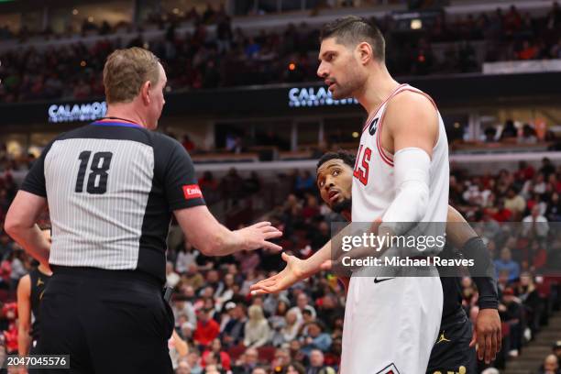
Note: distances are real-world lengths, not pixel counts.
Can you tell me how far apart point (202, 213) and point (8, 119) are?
2235 inches

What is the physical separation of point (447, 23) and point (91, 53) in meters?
17.0

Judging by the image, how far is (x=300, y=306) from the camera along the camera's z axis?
3097cm

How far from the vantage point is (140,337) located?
7082 mm

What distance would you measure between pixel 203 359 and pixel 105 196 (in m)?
21.6

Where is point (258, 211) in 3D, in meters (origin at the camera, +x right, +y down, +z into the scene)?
(-0.74, 0.81, 54.75)

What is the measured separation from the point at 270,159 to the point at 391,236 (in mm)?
51664

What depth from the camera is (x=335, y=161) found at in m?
9.62

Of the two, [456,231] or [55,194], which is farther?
[456,231]

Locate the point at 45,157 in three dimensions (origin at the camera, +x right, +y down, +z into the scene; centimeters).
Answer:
(-108, -14, 756)

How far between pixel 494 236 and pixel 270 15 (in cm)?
3533

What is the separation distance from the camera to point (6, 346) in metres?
29.2

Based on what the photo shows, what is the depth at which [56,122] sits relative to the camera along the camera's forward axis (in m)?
61.5

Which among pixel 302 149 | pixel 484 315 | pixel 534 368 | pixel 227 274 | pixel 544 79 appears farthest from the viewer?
pixel 302 149

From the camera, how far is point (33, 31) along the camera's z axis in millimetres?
75937

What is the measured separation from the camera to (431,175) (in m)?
7.59

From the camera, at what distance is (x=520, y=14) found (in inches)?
2221

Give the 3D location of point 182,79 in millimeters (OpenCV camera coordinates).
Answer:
(-3620, -3994, 61219)

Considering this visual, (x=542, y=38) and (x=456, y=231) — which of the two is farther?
(x=542, y=38)

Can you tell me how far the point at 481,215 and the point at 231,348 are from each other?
8.91 m

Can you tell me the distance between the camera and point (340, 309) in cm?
3073

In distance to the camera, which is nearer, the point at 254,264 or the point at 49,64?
the point at 254,264

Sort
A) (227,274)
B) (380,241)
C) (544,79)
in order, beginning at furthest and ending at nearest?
1. (544,79)
2. (227,274)
3. (380,241)
